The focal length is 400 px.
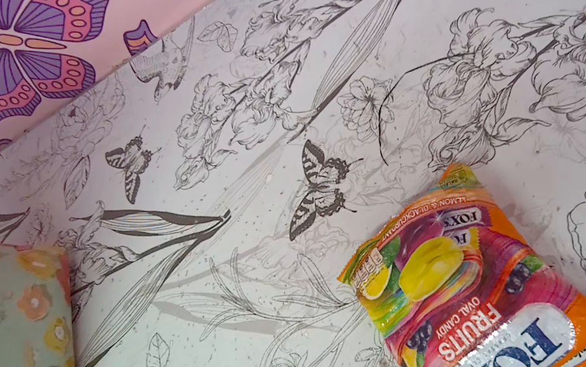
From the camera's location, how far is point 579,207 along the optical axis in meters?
0.249

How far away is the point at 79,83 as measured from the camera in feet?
2.219

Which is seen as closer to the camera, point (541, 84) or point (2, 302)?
point (541, 84)

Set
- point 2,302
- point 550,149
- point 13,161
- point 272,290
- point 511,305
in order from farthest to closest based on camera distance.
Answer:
point 13,161 → point 2,302 → point 272,290 → point 550,149 → point 511,305

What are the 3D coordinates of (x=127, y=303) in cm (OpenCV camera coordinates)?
(-16.6, 11.9, 45.3)

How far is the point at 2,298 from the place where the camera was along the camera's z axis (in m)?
0.412

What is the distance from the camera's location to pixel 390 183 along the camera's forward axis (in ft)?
1.098

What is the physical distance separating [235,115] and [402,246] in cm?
25.7

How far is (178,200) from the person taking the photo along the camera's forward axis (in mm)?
467

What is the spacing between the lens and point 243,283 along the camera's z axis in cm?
38.2

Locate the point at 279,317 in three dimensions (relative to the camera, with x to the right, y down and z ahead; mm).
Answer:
(-9, 108, 349)

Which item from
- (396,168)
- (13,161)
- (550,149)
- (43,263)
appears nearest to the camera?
(550,149)

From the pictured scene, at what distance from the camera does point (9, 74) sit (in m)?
0.652

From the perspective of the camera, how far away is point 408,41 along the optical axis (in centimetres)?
37.5

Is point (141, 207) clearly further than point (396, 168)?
Yes

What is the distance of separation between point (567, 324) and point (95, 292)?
0.464 meters

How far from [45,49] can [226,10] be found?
0.864 ft

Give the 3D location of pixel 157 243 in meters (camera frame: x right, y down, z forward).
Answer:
(-0.138, 0.062, 0.460)

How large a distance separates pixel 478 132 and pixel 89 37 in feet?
1.754

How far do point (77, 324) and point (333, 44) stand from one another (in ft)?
1.293

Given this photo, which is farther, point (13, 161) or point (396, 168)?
point (13, 161)

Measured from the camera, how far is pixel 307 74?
0.428 m

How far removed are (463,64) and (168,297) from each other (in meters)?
0.345
